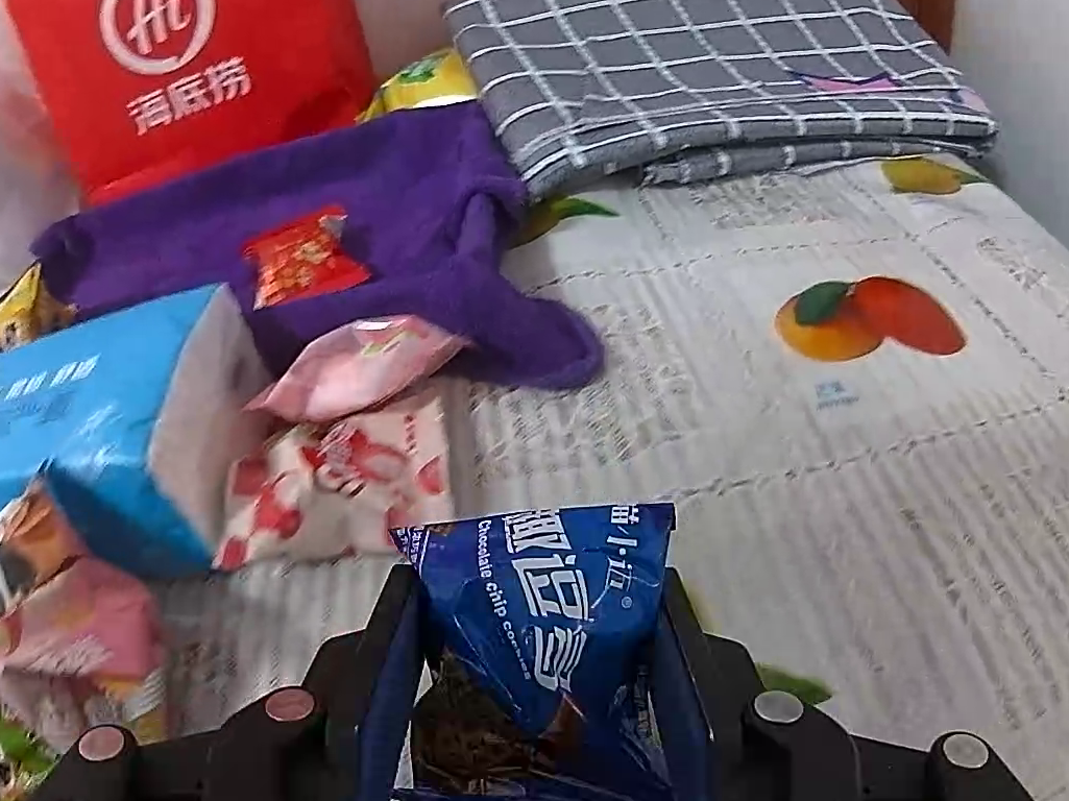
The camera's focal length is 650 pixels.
Operator: Is the pink packet at [362, 363] more than 10 millimetres in width?
Robot: yep
Operator: in the picture, is the blue snack packet at [535, 725] down or up relative to the red packet at [298, 259]?
Robot: down
Operator: Looking at this image, is the pink packet at [362, 363] placed to the right or the left of the blue snack packet at [535, 725]?
Robot: left
Operator: Which way, up or down in the image, would the purple towel at [426, 184] have to slide to end up at the blue tissue pack at [124, 405]?
Robot: down
Operator: Answer right or left: where is the red packet at [298, 259] relative to the blue tissue pack at [124, 405] in the photo?
Robot: right
Operator: In the picture, is the blue tissue pack at [124, 405] further left or further right than the purple towel at [426, 184]?
Robot: left
Operator: I need the image direction: is the purple towel at [426, 184] up or down from the pink packet at [362, 363] in this shot?
Robot: up
